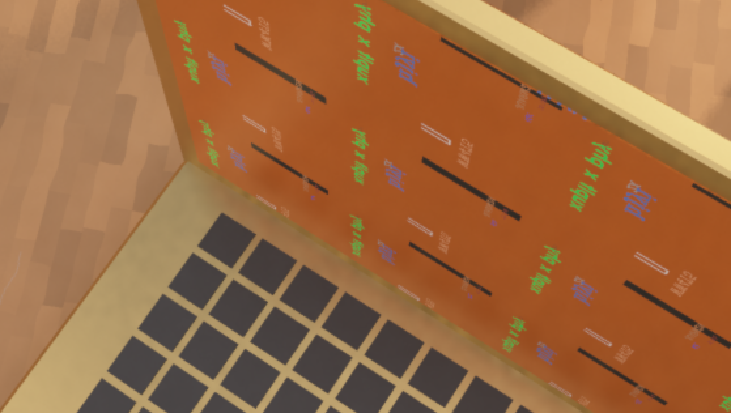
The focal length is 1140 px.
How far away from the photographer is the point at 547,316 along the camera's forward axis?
35.1cm

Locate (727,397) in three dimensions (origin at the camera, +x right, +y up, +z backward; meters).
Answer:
(0.102, -0.054, -0.320)

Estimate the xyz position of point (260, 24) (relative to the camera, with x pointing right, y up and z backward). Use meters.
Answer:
(-0.028, 0.049, -0.303)

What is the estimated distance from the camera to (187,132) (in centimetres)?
41.4

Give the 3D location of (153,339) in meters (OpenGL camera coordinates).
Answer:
(-0.078, -0.049, -0.421)

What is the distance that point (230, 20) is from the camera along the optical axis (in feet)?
1.026

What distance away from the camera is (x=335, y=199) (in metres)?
0.378

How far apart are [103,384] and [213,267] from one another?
0.059 metres

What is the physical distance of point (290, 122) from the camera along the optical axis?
346 mm

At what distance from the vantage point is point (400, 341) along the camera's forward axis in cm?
41.6

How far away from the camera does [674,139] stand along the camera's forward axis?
235 mm

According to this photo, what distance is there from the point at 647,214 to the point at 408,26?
0.070 meters

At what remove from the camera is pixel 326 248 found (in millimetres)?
429

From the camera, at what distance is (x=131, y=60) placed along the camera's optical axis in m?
0.469
